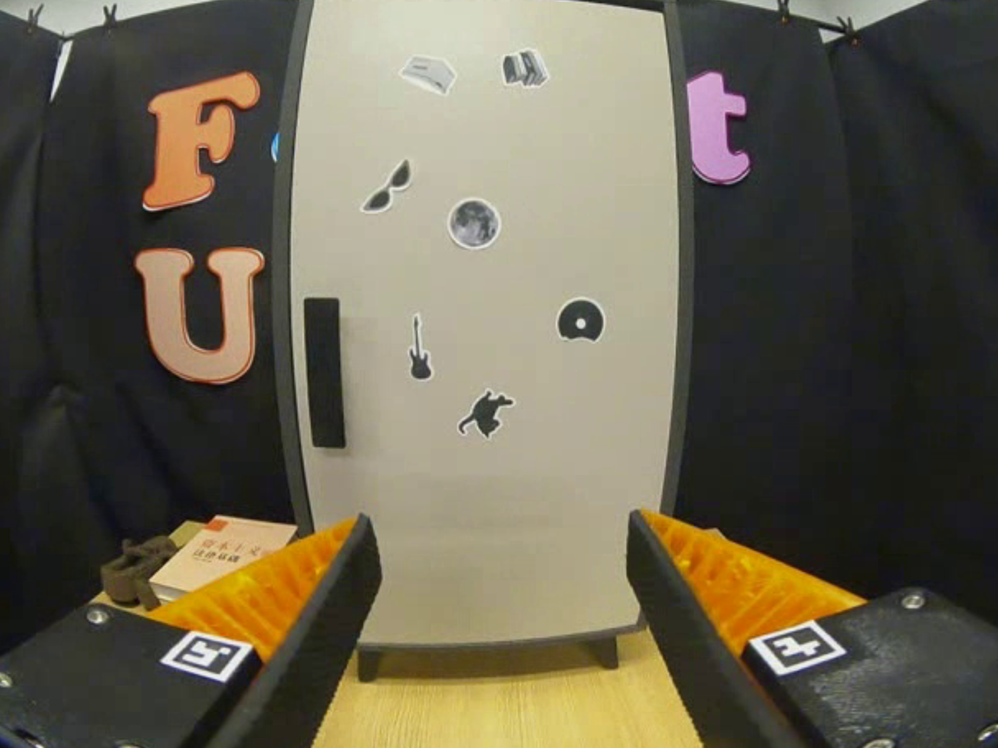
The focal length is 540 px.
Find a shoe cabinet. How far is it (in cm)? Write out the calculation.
Pixel: (484, 508)
Edges: (283, 312), (688, 312)
Size in pixels = 688 - 283 = 405 px
Physical size ≈ 32.4 cm
Depth = focal length * physical size / size in pixels = 540 * 32.4 / 405 = 43.2 cm
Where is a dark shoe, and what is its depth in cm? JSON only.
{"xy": [138, 569], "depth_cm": 57.8}
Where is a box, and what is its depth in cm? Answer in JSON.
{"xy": [221, 553], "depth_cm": 61.6}
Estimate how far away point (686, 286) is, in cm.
42.5
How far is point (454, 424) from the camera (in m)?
0.411
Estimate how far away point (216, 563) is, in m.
0.587
